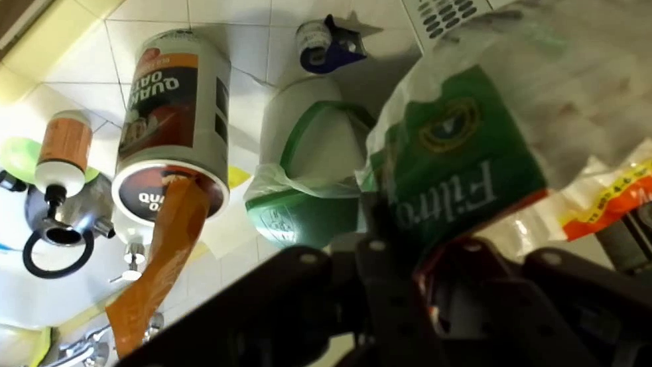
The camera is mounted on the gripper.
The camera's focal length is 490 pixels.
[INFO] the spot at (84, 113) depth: 0.745 meters
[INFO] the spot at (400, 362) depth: 0.080 meters
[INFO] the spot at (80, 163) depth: 0.697 meters
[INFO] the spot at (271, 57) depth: 0.718 meters
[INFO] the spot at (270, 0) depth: 0.643 meters
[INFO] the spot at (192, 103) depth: 0.575 meters
